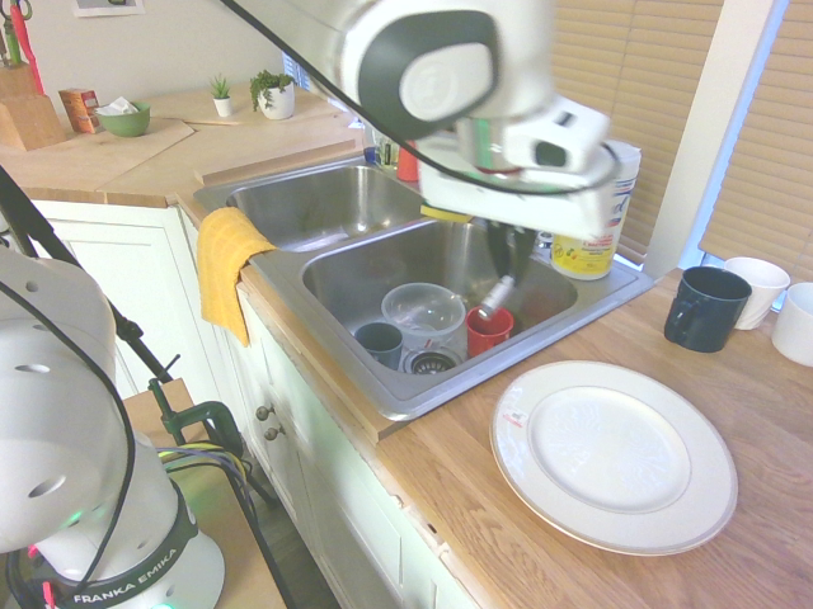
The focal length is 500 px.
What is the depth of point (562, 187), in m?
0.44
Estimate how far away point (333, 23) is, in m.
0.37
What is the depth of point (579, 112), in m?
0.42
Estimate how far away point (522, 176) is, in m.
0.46
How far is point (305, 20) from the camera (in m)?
0.39
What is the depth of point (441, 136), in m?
0.50
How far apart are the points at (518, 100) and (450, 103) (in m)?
0.08
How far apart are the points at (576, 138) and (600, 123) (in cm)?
3.2
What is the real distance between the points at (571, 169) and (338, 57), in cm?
20.4
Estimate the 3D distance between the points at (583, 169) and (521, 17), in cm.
12.6
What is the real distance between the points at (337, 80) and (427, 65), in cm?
8.4
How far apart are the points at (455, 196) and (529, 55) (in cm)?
17.1
